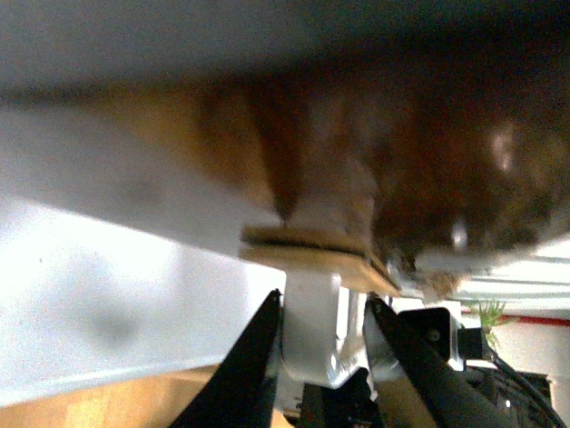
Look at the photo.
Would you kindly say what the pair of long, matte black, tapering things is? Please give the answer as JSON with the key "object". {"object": "gripper fingers"}
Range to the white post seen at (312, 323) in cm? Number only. 8.3
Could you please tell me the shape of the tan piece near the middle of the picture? Flat, like a thin slab
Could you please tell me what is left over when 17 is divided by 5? The remainder is 2.
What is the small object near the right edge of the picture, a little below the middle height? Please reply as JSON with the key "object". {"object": "plant"}
